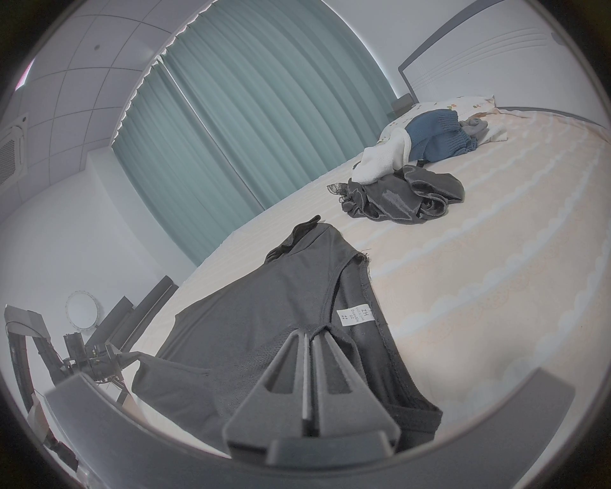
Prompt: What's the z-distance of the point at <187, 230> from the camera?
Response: About 205 cm.

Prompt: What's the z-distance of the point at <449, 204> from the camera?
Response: About 19 cm.

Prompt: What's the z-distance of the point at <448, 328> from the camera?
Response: About 9 cm.

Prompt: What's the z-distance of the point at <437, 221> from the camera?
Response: About 19 cm.

